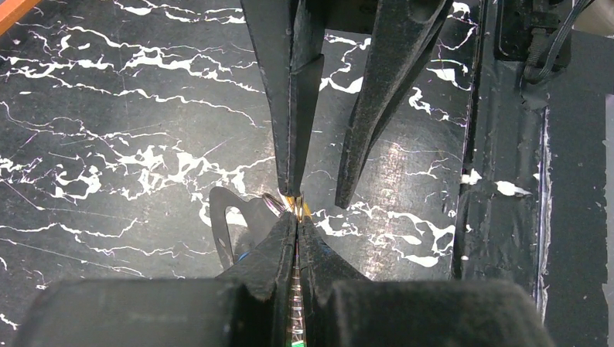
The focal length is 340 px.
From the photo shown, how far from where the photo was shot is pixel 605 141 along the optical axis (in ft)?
1.014

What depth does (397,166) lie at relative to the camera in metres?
0.298

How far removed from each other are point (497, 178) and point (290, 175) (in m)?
0.244

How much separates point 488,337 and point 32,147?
376 mm

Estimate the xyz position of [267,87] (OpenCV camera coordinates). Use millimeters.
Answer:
(-13, -29, 114)

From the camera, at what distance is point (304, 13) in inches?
4.42

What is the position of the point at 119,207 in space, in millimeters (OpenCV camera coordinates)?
(-161, 29, 282)

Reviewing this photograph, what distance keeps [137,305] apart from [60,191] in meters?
0.323

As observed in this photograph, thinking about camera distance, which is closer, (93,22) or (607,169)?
(607,169)

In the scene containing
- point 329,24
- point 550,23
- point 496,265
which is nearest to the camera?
point 329,24

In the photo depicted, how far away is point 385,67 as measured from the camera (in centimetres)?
9.9

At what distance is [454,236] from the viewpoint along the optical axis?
28.6 centimetres

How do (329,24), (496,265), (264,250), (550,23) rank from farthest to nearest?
1. (550,23)
2. (496,265)
3. (329,24)
4. (264,250)

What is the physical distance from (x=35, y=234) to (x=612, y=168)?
0.508 m

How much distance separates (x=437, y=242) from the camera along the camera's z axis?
11.07 inches

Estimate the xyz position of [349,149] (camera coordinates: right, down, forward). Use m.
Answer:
(0.015, -0.008, 0.118)

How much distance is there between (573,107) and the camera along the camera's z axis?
1.041ft

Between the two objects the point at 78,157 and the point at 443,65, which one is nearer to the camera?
the point at 78,157

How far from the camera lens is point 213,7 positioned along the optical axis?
0.339 metres

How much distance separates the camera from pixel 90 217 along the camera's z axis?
0.917ft

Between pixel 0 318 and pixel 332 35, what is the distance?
37.6 cm

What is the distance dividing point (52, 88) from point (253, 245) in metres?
0.245

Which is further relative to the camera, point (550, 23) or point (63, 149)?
point (550, 23)
